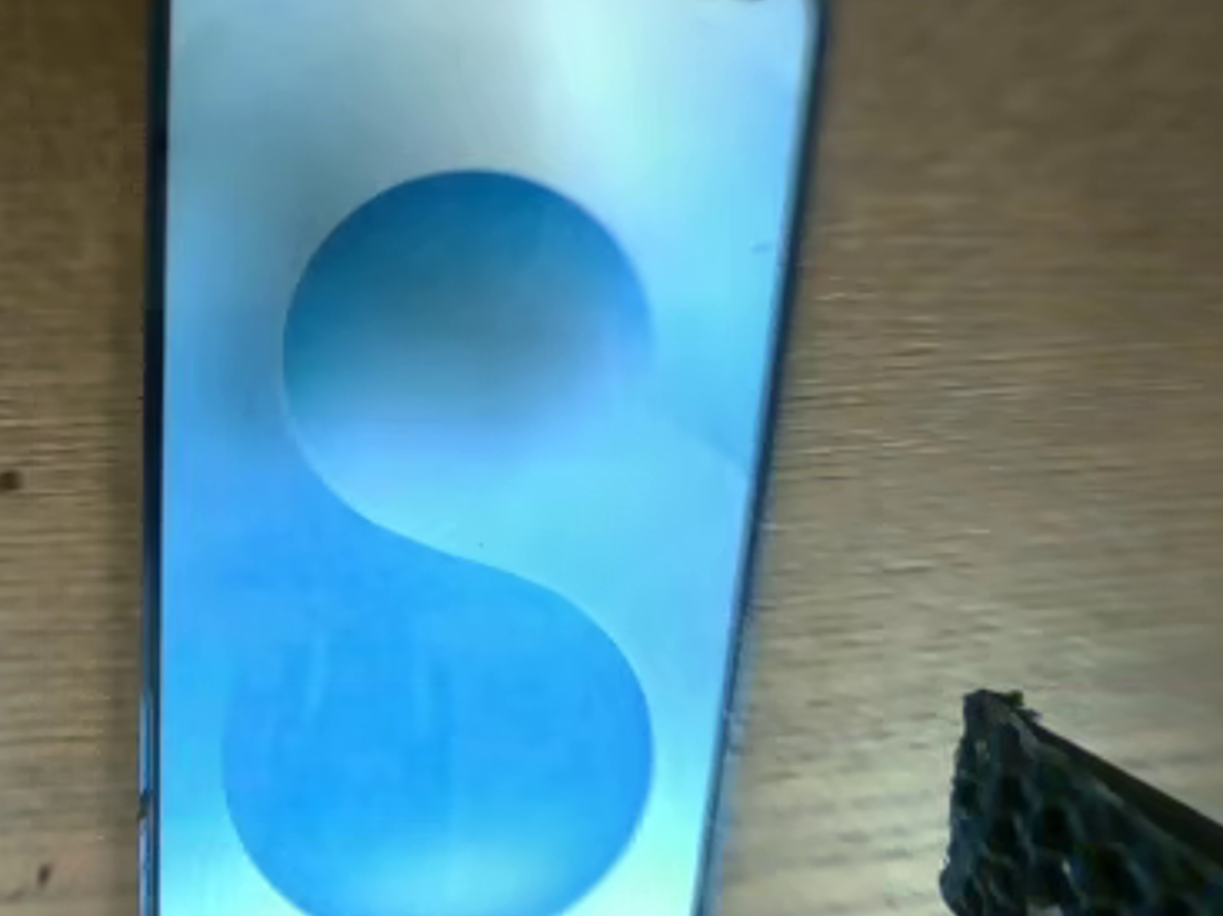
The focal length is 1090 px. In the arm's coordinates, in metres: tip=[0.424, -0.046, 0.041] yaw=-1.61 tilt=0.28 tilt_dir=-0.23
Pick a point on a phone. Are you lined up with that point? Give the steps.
Phone: pixel (481, 108)
Spot straight below the gripper: (432, 595)
Error right in the picture ≈ 0.005 m
Error up in the picture ≈ 0.059 m
Picture right, in the arm's axes = (cos(yaw), sin(yaw)) = (cos(-1.61), sin(-1.61)) = (-0.039, -0.999)
Picture up, in the arm's axes = (-sin(yaw), cos(yaw)) = (0.999, -0.039)
Move = error right × picture right + error up × picture up = 0.005 × (-0.039, -0.999) + 0.059 × (0.999, -0.039) = (0.059, -0.007) m
New position = tip + move = (0.424, -0.046) + (0.059, -0.007) = (0.483, -0.053) m
Distance to move = √(0.059² + (-0.007)²) = 0.059 m
Lined up (within 0.02 m)? 0.059 ≥ 0.02, so no
